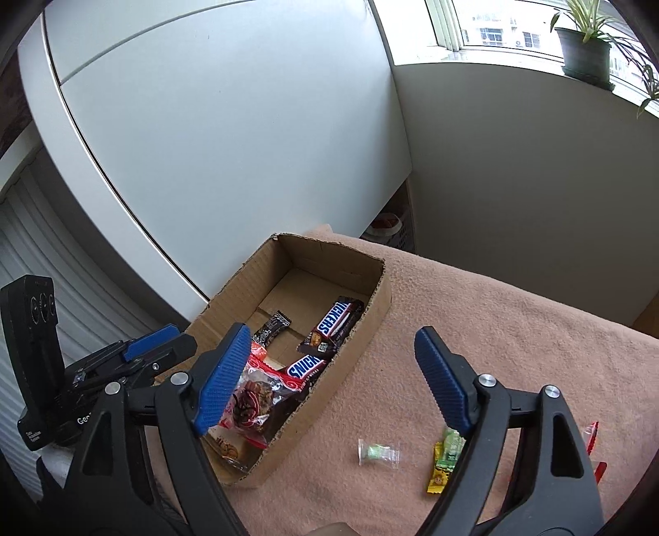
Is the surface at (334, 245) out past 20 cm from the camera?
Yes.
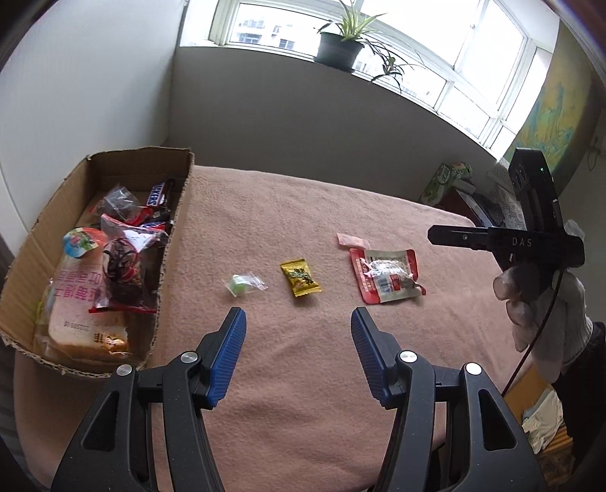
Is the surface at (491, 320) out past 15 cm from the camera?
Yes.
